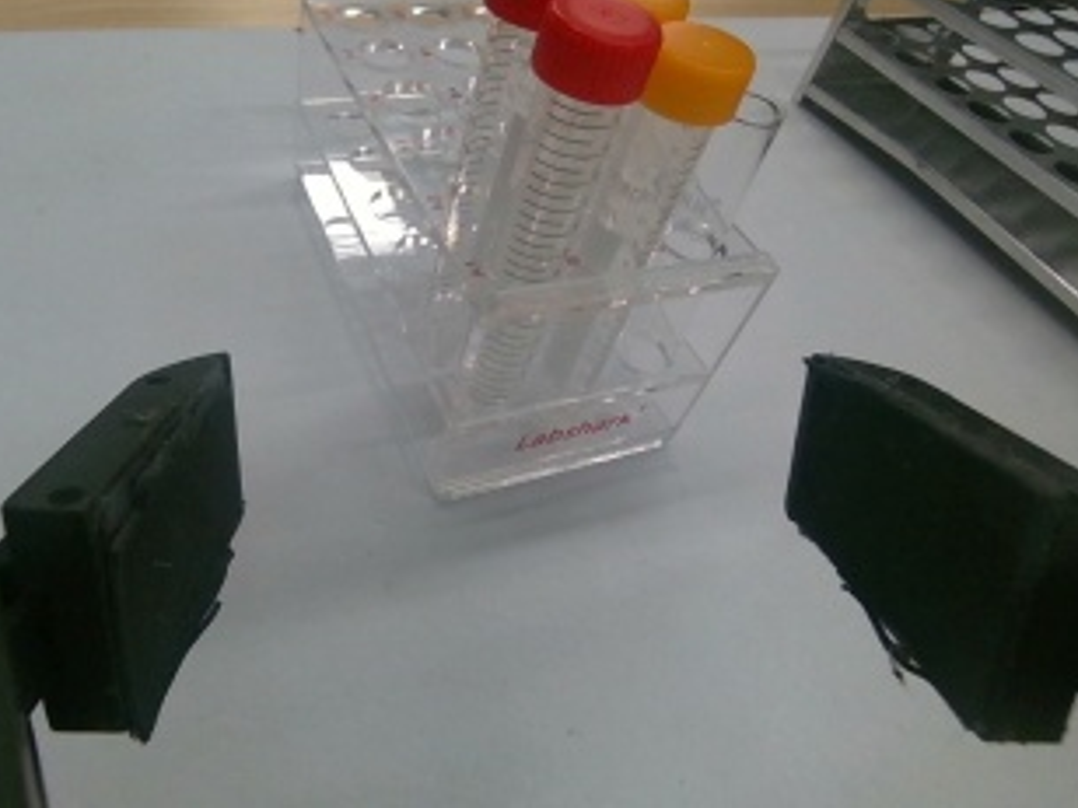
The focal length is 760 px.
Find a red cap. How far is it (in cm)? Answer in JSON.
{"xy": [600, 40], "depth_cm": 12.4}
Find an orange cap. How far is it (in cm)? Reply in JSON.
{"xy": [701, 71], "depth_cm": 13.7}
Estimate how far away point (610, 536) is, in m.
0.211
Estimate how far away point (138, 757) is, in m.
0.159
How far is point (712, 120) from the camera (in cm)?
14.2
